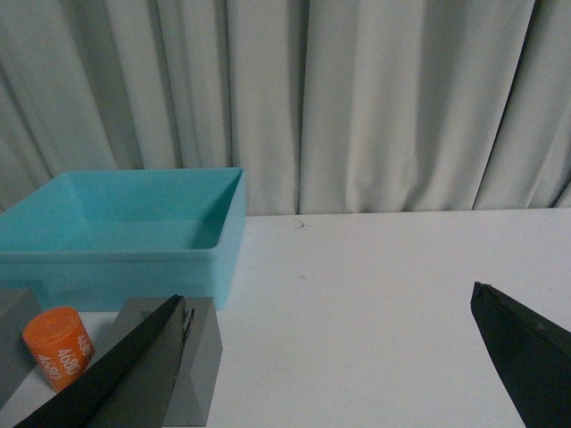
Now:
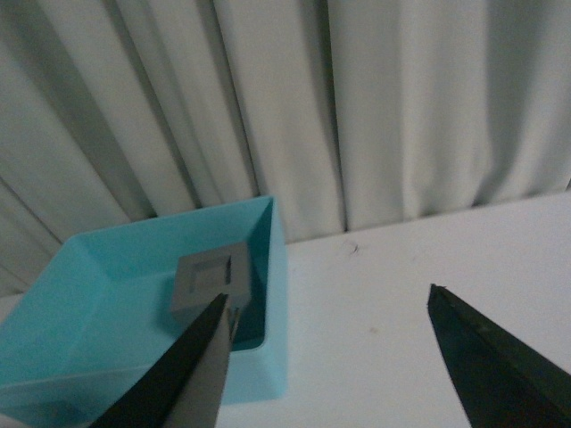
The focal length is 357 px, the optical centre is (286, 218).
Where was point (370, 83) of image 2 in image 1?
[331, 91]
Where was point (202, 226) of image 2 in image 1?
[180, 184]
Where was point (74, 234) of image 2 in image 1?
[66, 171]
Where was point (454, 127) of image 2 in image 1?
[390, 140]
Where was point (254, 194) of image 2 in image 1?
[228, 165]
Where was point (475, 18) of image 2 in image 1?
[410, 61]
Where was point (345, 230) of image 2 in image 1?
[297, 213]
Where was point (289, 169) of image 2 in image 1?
[260, 149]
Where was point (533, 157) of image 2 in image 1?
[446, 177]
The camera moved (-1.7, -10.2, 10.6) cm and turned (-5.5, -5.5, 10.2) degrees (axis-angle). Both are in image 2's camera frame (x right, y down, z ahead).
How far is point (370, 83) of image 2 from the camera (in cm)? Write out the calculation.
Match in image 1: (331, 91)
Lens distortion: small
With the camera's turn undone = (331, 91) rotated by (5.5, 5.5, -10.2) degrees = (341, 39)
Shift in y = 39 - 83 = -44 px
Pixels from centre = 39 - 218 = -179 px
Depth = (focal length · move down - pixels from centre · move ahead) / shift = (357 · (-10.2) - (-179) · 10.6) / (-44) = (-3641.4 - (-1897.4)) / (-44) = -1744 / (-44) = 39.6 cm
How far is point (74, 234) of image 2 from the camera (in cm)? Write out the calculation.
Match in image 1: (66, 171)
Lens distortion: small
With the camera's turn undone = (66, 171) rotated by (5.5, 5.5, -10.2) degrees = (101, 175)
Shift in y = 175 - 234 = -59 px
Pixels from centre = 175 - 218 = -43 px
Depth = (focal length · move down - pixels from centre · move ahead) / shift = (357 · (-10.2) - (-43) · 10.6) / (-59) = (-3641.4 - (-455.8)) / (-59) = -3185.6 / (-59) = 54.0 cm
